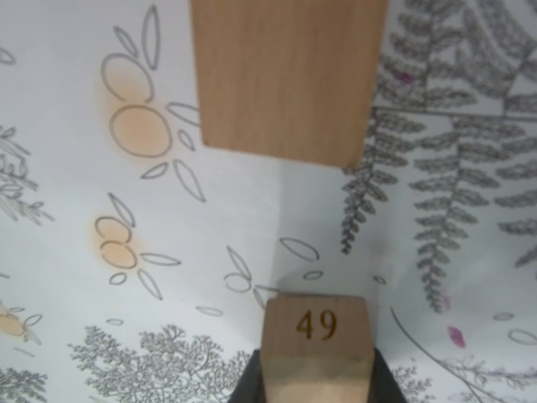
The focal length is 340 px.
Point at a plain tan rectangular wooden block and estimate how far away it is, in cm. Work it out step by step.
Location: (318, 344)
Edges: (264, 385), (369, 385)
Apparent size = 369 − 264 = 105 px
True size ≈ 2.3 cm
Distance = focal length × true size / apparent size = 340 × 2.3 / 105 = 7.4 cm
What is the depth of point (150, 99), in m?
0.07
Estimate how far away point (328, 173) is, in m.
0.07
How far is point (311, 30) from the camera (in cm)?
4.3
